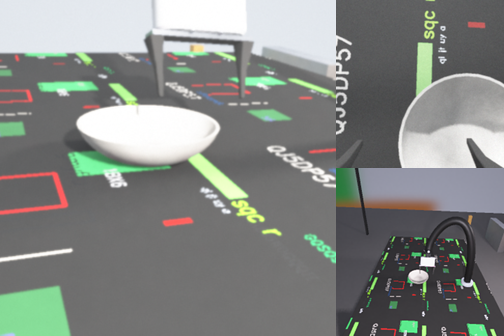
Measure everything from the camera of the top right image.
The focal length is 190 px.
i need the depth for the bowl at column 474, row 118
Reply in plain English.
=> From the lens, the bowl at column 474, row 118 is about 9.3 inches away.
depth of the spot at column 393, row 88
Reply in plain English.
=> The camera is separated from the spot at column 393, row 88 by 9.6 inches.
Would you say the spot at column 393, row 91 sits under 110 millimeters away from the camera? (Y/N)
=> N
